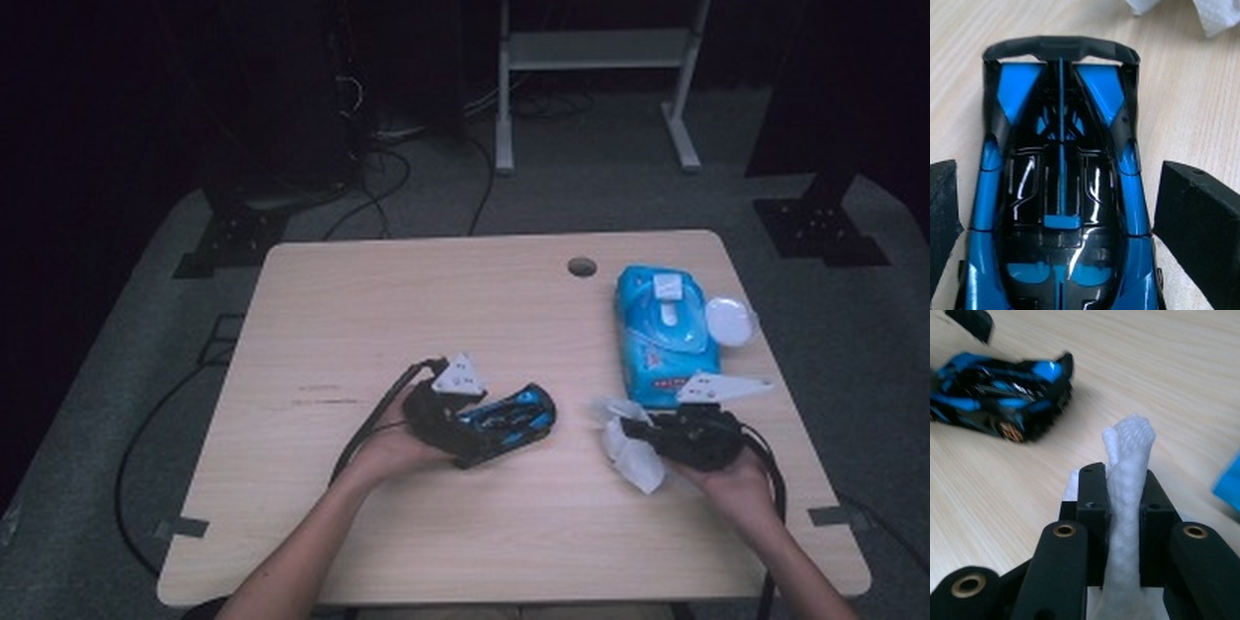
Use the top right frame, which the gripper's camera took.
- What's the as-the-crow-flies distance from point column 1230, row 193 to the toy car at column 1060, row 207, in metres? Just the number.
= 0.049
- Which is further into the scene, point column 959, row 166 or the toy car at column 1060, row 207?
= point column 959, row 166
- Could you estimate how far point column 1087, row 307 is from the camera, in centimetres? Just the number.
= 10.1
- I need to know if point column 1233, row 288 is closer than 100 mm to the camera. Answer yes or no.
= Yes
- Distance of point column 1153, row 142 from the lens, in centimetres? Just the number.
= 16.5
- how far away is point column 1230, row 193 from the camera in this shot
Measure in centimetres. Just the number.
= 8.5
